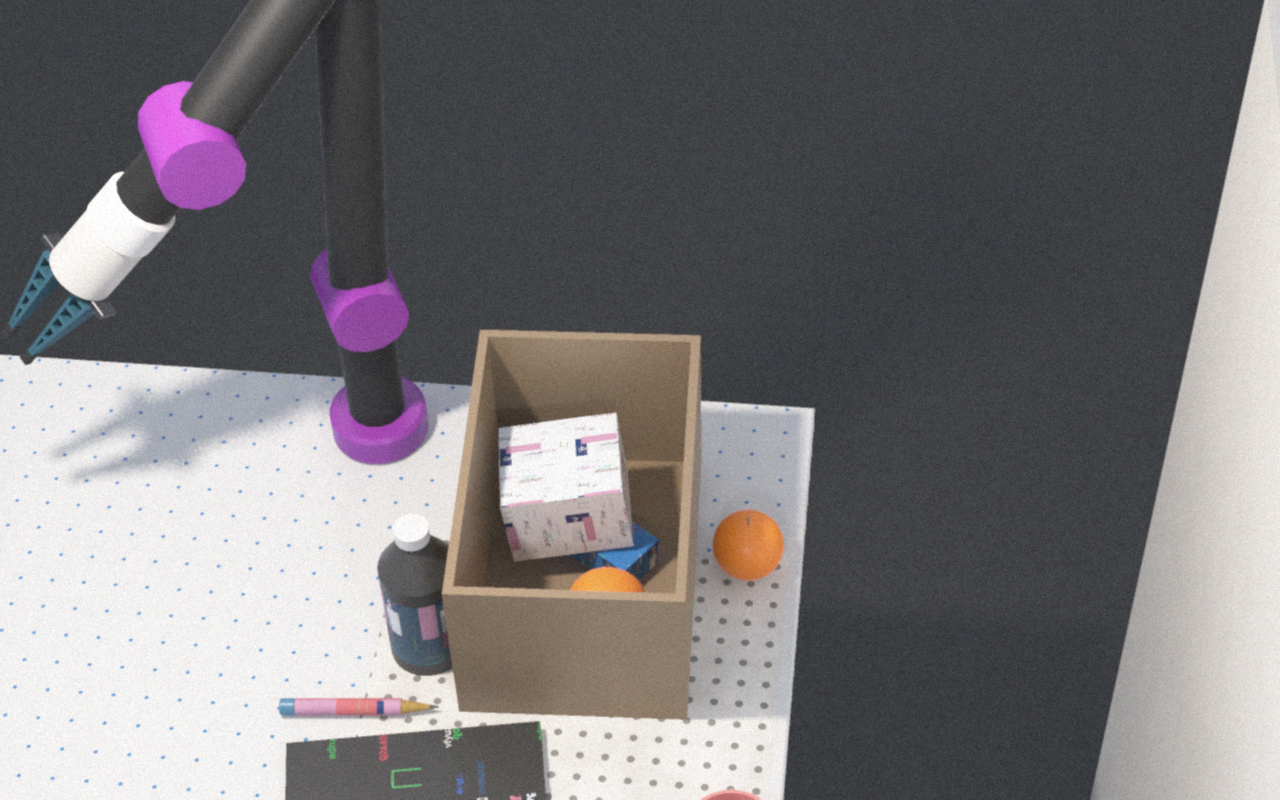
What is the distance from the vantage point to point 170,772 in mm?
2022

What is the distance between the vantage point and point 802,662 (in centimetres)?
291.8

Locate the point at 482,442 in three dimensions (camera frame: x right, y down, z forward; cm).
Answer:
(-14.1, 3.8, 210.4)

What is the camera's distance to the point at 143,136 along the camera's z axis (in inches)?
74.68

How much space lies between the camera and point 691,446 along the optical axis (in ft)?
6.660

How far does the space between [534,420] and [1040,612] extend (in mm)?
998

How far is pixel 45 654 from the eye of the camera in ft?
6.919

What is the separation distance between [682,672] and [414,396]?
437mm

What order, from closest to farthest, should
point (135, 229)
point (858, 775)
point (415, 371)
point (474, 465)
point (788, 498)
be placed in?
point (135, 229) < point (474, 465) < point (788, 498) < point (858, 775) < point (415, 371)

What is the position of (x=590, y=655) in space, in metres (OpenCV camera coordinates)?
(-0.042, 0.216, 1.982)

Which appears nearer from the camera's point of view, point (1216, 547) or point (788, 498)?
point (1216, 547)

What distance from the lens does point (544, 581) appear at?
2.146 meters

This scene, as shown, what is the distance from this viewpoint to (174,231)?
3.464 meters

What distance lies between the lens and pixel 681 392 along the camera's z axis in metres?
2.164

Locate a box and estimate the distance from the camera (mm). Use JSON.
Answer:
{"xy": [564, 487], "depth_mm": 2078}

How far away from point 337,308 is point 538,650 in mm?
366

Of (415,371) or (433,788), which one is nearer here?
(433,788)

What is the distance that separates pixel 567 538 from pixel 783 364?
3.909 feet
